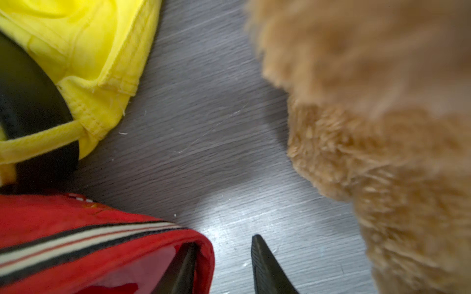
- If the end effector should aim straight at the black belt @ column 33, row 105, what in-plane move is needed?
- 4.8 inches left, 2.5 inches up
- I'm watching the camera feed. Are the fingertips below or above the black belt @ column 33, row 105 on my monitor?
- below
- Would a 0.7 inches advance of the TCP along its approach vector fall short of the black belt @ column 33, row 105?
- yes
